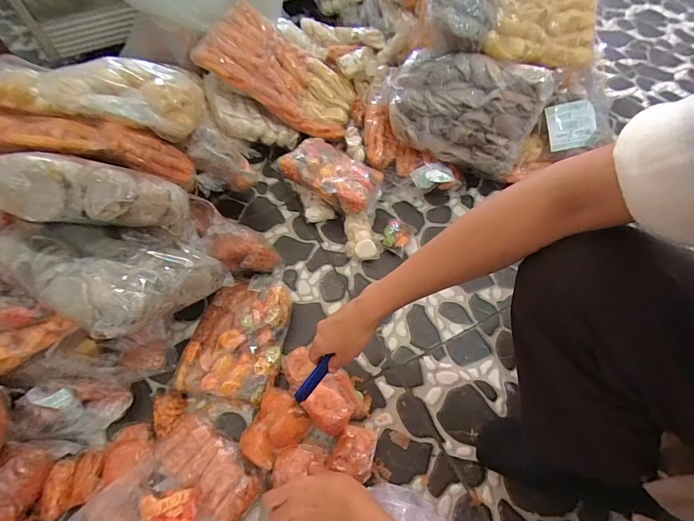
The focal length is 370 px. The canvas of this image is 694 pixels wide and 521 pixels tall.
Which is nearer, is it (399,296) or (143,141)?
(399,296)

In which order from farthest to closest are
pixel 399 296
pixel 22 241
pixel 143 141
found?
pixel 143 141 > pixel 22 241 > pixel 399 296

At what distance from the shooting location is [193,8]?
28.26 inches

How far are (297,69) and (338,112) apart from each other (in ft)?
0.399

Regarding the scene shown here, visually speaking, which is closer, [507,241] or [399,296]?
[507,241]

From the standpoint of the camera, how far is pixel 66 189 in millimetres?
413

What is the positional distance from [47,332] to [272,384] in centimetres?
30.4

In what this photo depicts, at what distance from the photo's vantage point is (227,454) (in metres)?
0.493

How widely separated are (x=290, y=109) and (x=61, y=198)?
1.583 ft

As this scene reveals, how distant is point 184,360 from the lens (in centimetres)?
54.5

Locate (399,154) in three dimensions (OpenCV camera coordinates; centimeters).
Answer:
(11.2, -22.4, 77.3)

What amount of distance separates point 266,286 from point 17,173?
1.098 ft

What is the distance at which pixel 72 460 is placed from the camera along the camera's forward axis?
0.495m

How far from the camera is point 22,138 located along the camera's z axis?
1.564ft

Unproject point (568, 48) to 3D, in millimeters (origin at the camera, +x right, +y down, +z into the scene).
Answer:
(404, -387, 669)

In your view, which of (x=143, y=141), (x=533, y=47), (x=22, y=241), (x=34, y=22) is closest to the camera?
(x=22, y=241)

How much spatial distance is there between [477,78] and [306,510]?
0.705 meters

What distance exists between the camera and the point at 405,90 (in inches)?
26.88

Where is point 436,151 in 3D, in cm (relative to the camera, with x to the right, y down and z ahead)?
(17.6, -21.4, 71.7)

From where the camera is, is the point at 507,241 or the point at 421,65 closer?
the point at 507,241

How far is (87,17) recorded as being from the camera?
2.728 ft

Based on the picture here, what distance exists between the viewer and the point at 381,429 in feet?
1.760

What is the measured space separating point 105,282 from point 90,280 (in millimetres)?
14
